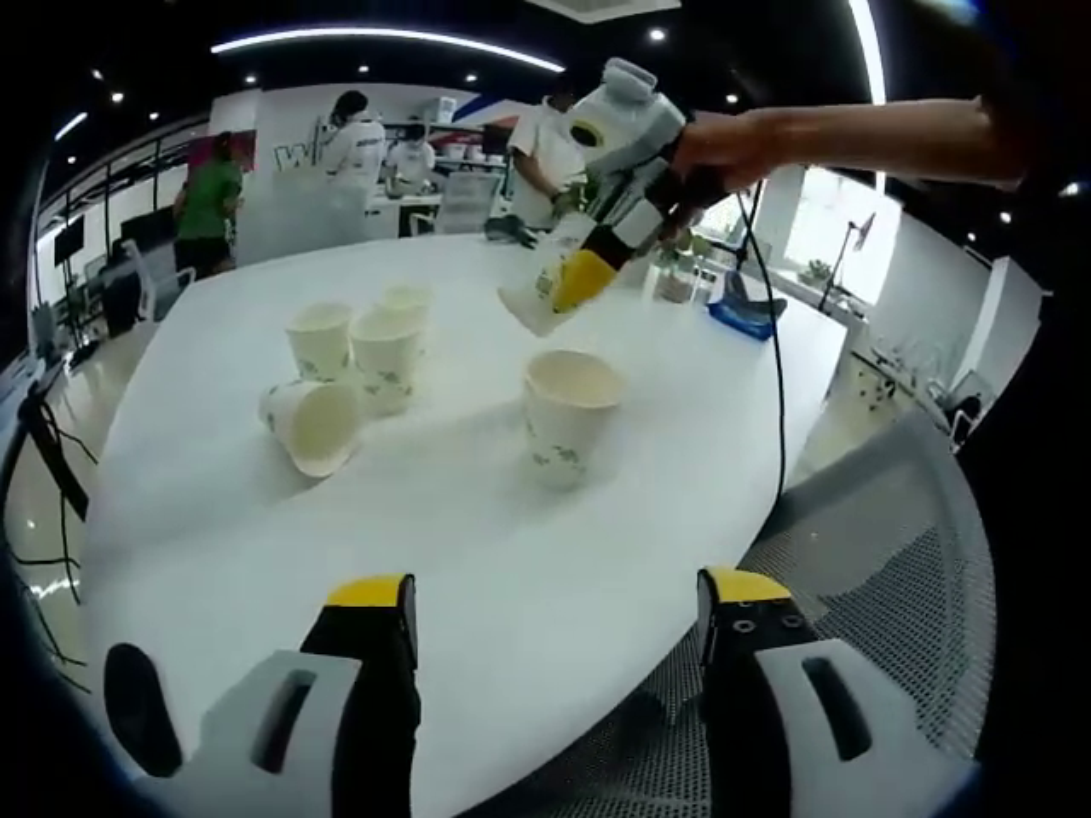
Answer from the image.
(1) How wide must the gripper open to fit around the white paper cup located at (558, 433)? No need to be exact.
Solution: 6 centimetres, roughly.
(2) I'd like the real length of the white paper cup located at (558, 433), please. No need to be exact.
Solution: Looks like 11 centimetres.
